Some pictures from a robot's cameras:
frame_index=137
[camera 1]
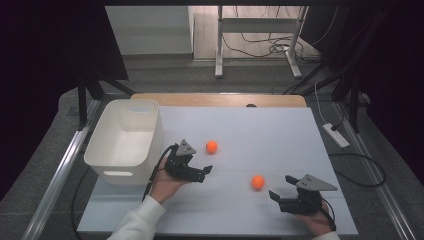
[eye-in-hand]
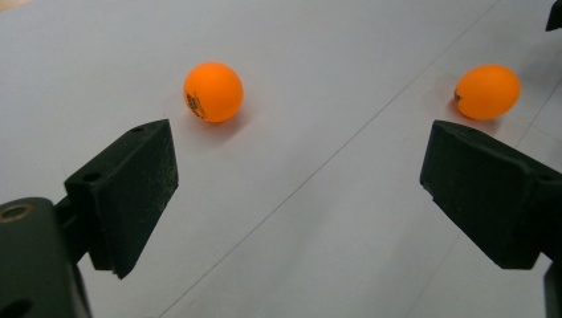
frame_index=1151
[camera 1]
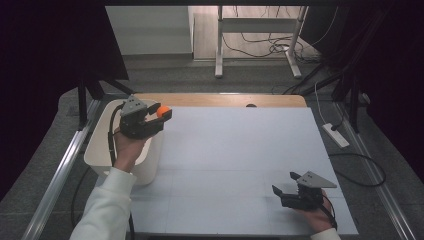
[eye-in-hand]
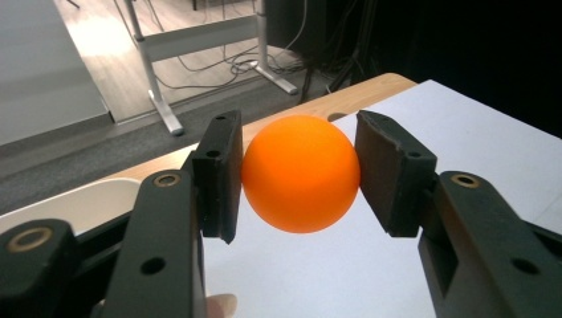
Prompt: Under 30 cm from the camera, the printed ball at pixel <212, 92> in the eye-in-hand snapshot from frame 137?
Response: yep

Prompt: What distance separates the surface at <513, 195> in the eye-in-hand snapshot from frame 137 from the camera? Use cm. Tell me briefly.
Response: Somewhere near 6.5 cm.

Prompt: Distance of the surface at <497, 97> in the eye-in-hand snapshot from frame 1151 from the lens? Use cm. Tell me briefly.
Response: It's about 120.8 cm away.

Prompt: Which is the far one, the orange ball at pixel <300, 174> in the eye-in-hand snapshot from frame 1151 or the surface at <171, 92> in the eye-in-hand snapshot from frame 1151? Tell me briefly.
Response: Probably the surface at <171, 92> in the eye-in-hand snapshot from frame 1151.

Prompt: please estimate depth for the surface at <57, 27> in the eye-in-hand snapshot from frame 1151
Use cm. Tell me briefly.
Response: The depth is 128.5 cm.

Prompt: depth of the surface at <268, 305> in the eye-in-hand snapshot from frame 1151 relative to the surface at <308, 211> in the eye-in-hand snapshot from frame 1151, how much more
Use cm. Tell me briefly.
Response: 17.7 cm farther.

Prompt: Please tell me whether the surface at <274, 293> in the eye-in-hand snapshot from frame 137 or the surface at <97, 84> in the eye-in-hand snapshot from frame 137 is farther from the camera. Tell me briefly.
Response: That's the surface at <97, 84> in the eye-in-hand snapshot from frame 137.

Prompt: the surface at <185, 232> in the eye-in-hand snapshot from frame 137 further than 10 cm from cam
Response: yep

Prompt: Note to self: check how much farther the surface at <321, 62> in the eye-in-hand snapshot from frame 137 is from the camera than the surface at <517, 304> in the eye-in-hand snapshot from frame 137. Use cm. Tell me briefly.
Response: By about 8.7 cm.

